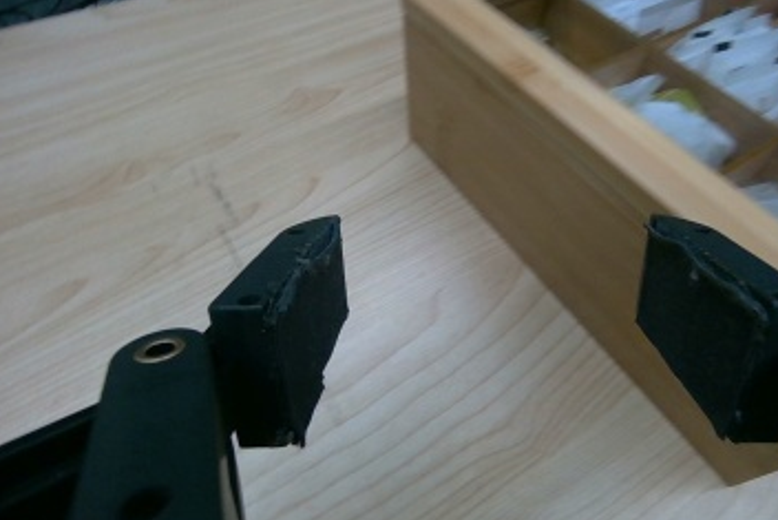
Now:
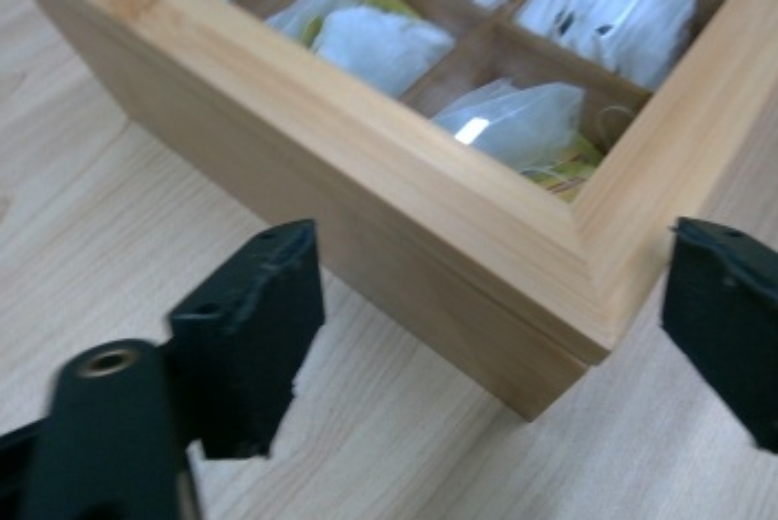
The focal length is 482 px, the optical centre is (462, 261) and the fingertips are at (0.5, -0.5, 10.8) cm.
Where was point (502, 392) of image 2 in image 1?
[708, 452]
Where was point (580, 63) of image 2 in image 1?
out of view
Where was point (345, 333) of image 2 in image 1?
[568, 358]
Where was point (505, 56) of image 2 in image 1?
out of view
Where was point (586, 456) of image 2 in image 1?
out of view
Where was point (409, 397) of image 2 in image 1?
[619, 429]
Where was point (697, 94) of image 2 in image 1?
out of view
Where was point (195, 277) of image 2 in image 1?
[449, 276]
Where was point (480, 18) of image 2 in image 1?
[769, 132]
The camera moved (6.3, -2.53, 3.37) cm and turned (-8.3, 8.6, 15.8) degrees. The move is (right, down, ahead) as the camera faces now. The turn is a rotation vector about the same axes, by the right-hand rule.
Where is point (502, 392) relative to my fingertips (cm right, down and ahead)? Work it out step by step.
In image 1: (708, 452)
Lens distortion: small
Corrected for the turn = (708, 452) rotated by (8.3, -8.6, -15.8) degrees = (645, 310)
Parallax in x = 645 - 502 = 143 px
Pixels from centre = 645 - 462 = 183 px
Depth = (focal length * move right - pixels from centre * move ahead) / parallax = (482 * 6.3 - 183 * 3.37) / 143 = (3036.6 - 616.71) / 143 = 2419.89 / 143 = 16.9 cm
Right of the camera = (x - centre x) * depth / focal length = (502 - 462) * 16.9 / 482 = 1.4 cm
Down from the camera = (y - centre y) * depth / focal length = (392 - 261) * 16.9 / 482 = 4.6 cm
Offset = (right, down, depth) - fingertips = (1.4, 4.6, 16.9) - (0.5, -0.5, 10.8) = (0.9, 5.1, 6.1) cm
Would the fingertips close on that exact spot? no
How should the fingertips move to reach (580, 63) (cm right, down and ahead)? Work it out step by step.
In image 1: out of view, so can't triangulate
Estimated depth: about 14.3 cm
Right of the camera = (x - centre x) * depth / focal length = (580 - 462) * 14.3 / 482 = 3.5 cm
Down from the camera = (y - centre y) * depth / focal length = (63 - 261) * 14.3 / 482 = -5.9 cm
Offset = (right, down, depth) - fingertips = (3.5, -5.9, 14.3) - (0.5, -0.5, 10.8) = (3.0, -5.4, 3.5) cm
Would the fingertips close on that exact spot? no
